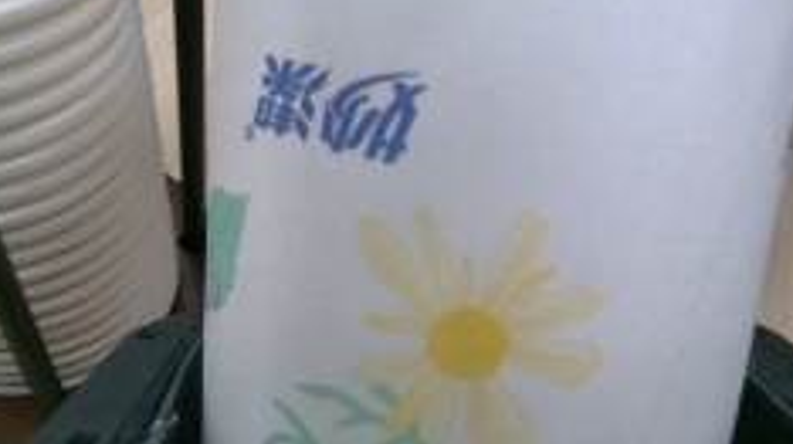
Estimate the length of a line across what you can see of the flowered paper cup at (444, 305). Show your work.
Physical size ≈ 4.6 cm
Opposite edges: (207, 295), (752, 319)
Size in the image = √((752 − 207)² + (319 − 295)²) = 546 px
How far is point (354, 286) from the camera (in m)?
0.054
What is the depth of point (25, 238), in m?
0.139
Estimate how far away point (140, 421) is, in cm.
6.7
